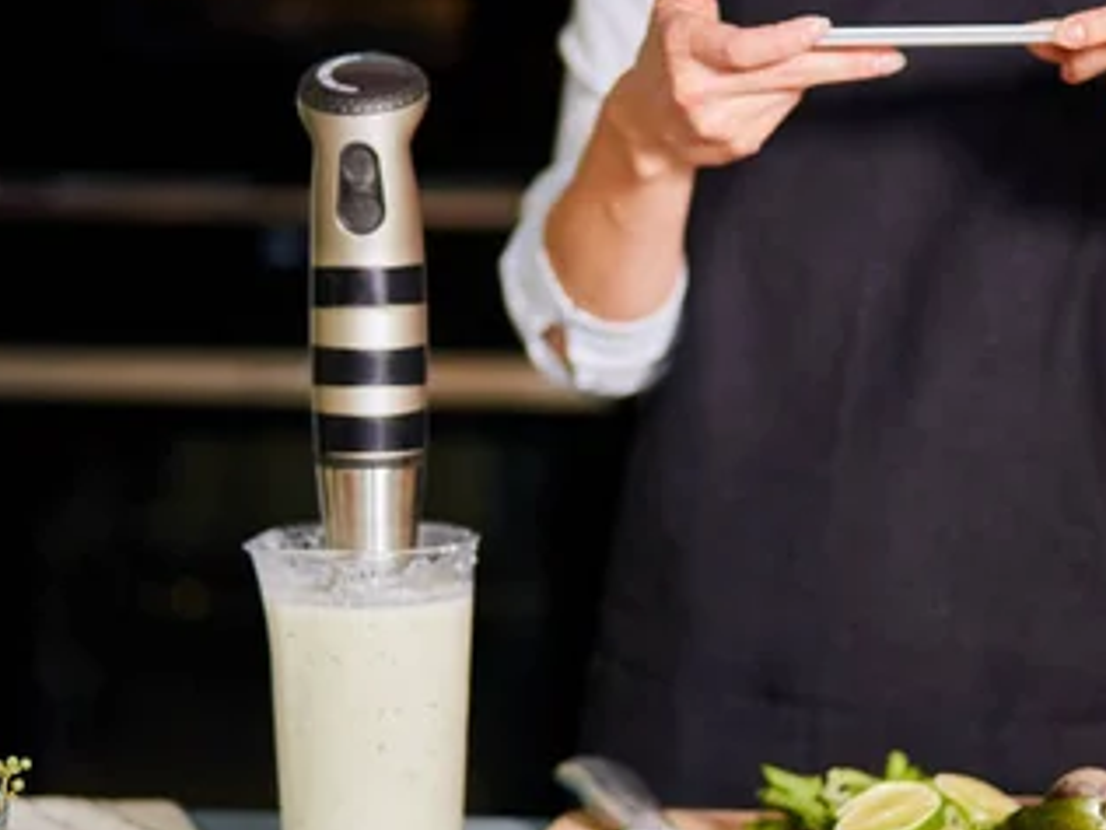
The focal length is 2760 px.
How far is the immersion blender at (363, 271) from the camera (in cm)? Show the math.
Edge pixels: (363, 51), (363, 552)
Physical span ≈ 22.8 cm
Apparent span = 552 − 51 = 501 px
Depth = focal length × physical span / apparent span = 2760 × 22.8 / 501 = 125.6 cm
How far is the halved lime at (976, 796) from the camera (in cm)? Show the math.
Edge pixels: (937, 774), (1010, 816)
Physical span ≈ 4.0 cm
Apparent span = √((1010 − 937)² + (816 − 774)²) = 84 px
Depth = focal length × physical span / apparent span = 2760 × 4.0 / 84 = 131.4 cm
